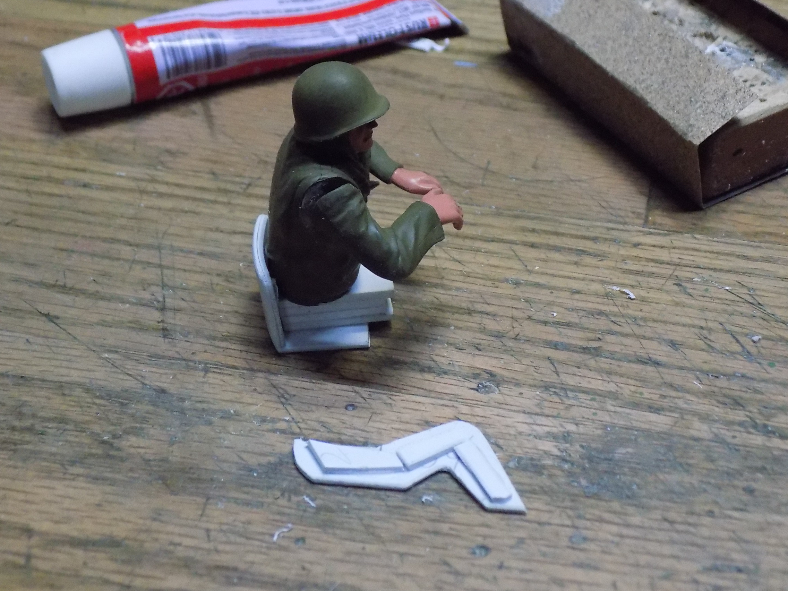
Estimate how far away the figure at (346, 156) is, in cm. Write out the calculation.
Edge pixels: (326, 61), (326, 303)
Physical size ≈ 4.6 cm
Size in the image = 303 - 61 = 242 px
Focal length ≈ 1180 px
Depth = focal length × physical size / size in the image = 1180 × 4.6 / 242 = 22.4 cm
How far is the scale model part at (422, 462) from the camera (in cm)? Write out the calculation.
Edge pixels: (293, 444), (509, 478)
Physical size ≈ 4.0 cm
Size in the image = √((509 - 293)² + (478 - 444)²) = 219 px
Depth = focal length × physical size / size in the image = 1180 × 4.0 / 219 = 21.6 cm
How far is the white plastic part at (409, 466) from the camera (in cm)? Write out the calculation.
Edge pixels: (293, 444), (509, 477)
Physical size ≈ 4.0 cm
Size in the image = √((509 - 293)² + (477 - 444)²) = 219 px
Depth = focal length × physical size / size in the image = 1180 × 4.0 / 219 = 21.6 cm
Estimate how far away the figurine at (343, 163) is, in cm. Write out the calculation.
Edge pixels: (325, 61), (325, 303)
Physical size ≈ 4.6 cm
Size in the image = 303 - 61 = 242 px
Depth = focal length × physical size / size in the image = 1180 × 4.6 / 242 = 22.4 cm
